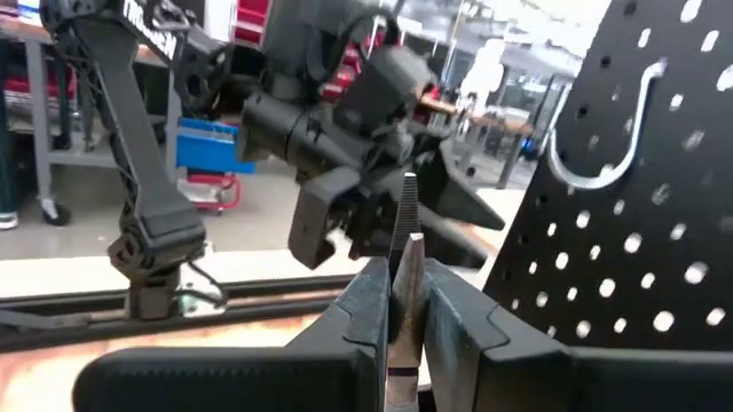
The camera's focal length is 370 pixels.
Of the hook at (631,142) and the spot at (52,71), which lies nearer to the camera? hook at (631,142)
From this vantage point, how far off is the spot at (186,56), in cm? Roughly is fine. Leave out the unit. 30
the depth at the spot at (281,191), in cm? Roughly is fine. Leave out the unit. 313
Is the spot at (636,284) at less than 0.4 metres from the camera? yes
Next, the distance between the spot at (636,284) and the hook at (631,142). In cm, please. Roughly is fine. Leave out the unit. 7
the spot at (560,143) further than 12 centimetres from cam yes
